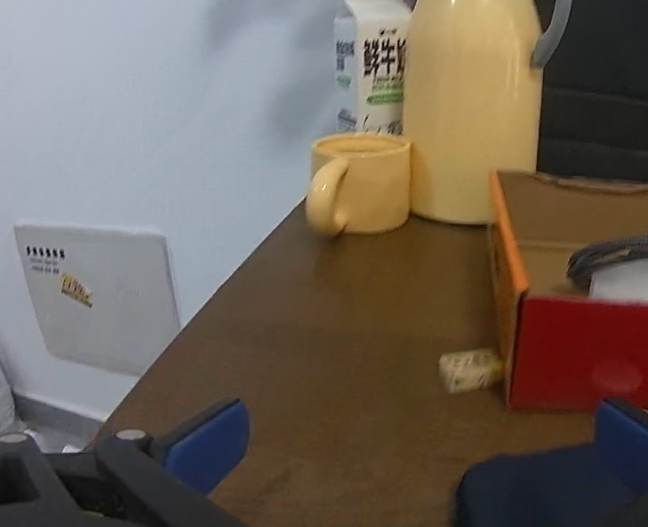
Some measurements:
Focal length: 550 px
Pixel [469, 361] is at a depth of 29.5 centimeters.
In camera coordinates, pixel [579, 63] has a depth of 55.6 centimeters.
The distance between the lens and pixel [113, 287] is 104.2 centimeters.
Of pixel [595, 322] and pixel [470, 14], the camera is farther from pixel [470, 14].
The distance between the lens and pixel [501, 340] is 30.6 centimeters.
As far as I can tell, pixel [471, 93] is 46.8 centimeters from the camera.
